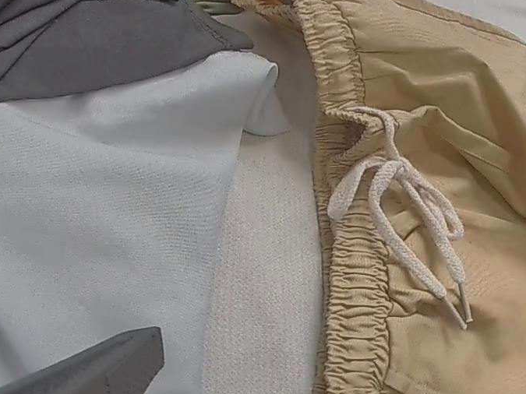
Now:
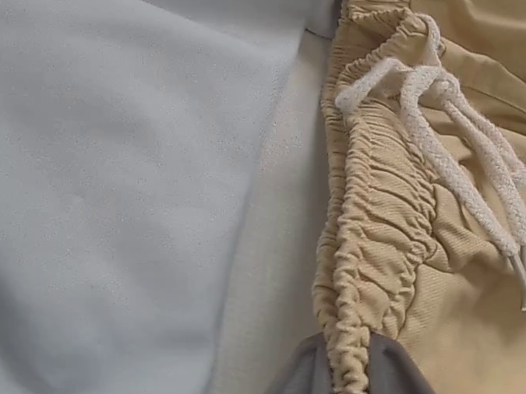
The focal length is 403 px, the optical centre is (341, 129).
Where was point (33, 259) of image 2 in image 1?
[58, 356]
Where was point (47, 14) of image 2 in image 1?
[37, 171]
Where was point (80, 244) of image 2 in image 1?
[90, 340]
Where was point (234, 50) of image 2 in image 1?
[185, 169]
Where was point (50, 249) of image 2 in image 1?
[69, 347]
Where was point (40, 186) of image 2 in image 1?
[55, 303]
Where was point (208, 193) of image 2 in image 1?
[179, 288]
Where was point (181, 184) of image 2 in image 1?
[158, 285]
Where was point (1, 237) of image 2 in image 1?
[33, 344]
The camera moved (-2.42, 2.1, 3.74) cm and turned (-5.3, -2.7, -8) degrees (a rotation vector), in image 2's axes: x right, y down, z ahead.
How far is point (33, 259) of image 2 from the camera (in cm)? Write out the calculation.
In image 1: (58, 356)
Lens distortion: too large to triangulate
Estimated depth: about 8.1 cm
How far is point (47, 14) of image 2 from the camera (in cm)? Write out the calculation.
In image 1: (37, 171)
Lens distortion: too large to triangulate
Estimated depth: about 9.8 cm
